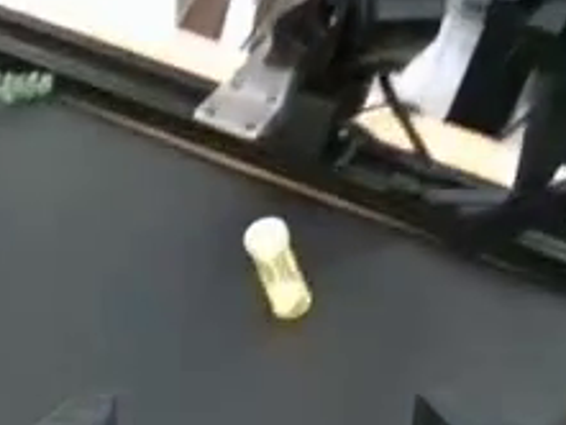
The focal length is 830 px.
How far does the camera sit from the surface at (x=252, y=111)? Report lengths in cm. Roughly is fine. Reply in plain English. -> The surface at (x=252, y=111) lies at roughly 63 cm from the camera.
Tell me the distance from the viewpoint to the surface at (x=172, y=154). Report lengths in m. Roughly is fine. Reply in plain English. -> The camera sees the surface at (x=172, y=154) at a depth of 0.60 m.
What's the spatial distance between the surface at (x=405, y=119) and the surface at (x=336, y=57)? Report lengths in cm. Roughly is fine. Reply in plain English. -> The estimated distance from the surface at (x=336, y=57) to the surface at (x=405, y=119) is 8 cm.
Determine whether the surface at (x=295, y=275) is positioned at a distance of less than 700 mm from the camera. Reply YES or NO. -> YES
